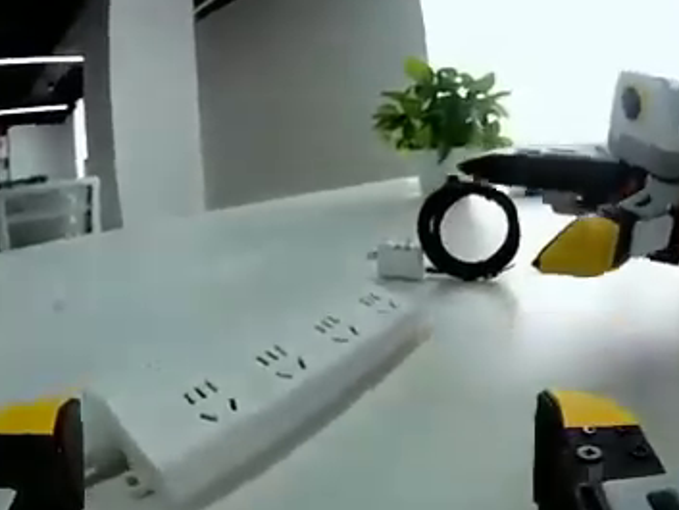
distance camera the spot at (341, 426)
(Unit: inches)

The spot at (341, 426) sits about 7.3in away.

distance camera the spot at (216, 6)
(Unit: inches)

The spot at (216, 6) sits about 117.1in away.

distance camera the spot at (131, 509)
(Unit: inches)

The spot at (131, 509) sits about 4.8in away.

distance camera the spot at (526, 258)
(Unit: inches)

The spot at (526, 258) sits about 16.6in away.

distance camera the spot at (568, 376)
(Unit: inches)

The spot at (568, 376) sits about 7.8in away.

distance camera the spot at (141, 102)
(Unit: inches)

The spot at (141, 102) sits about 85.7in away.

